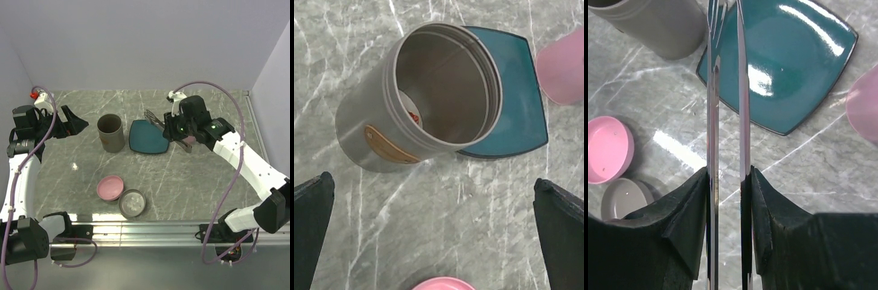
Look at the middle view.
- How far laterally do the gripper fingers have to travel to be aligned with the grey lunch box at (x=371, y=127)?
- Left by 6.0cm.
